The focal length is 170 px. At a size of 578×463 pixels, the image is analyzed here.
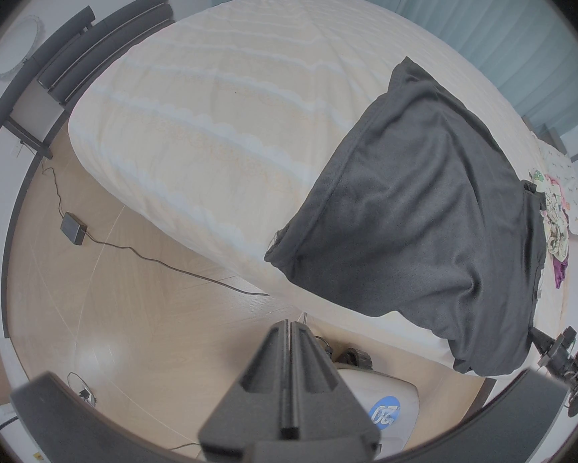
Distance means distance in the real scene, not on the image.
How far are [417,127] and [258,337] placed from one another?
24.21 inches

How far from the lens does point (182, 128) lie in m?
0.140

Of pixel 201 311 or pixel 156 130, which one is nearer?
pixel 156 130

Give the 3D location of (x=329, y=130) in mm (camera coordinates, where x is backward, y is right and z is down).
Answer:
(-148, 38, -95)

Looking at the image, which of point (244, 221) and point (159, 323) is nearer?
point (244, 221)

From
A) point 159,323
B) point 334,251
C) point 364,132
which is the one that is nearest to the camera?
point 334,251

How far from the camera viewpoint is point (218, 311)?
498 millimetres

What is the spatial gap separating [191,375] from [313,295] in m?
0.662

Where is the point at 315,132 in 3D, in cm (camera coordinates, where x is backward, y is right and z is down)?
(-14.7, 2.4, -9.1)

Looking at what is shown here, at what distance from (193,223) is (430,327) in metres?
0.239

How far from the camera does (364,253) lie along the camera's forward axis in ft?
0.408

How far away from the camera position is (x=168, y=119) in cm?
14.1

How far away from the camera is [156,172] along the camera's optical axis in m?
0.135

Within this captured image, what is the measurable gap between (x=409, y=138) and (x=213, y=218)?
21.3cm

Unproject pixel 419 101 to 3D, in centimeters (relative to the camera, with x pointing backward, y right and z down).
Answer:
(-17.2, 18.2, -18.3)

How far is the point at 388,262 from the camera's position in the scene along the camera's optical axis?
0.124m

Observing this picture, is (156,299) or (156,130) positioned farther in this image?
(156,299)

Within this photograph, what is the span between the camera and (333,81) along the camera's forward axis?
0.538ft

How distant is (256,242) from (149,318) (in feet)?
2.149

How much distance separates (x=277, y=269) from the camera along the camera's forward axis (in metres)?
0.136

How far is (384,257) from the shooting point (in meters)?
0.124

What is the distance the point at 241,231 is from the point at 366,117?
17.1 cm

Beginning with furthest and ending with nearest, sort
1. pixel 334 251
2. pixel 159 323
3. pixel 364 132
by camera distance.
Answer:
pixel 159 323 → pixel 364 132 → pixel 334 251
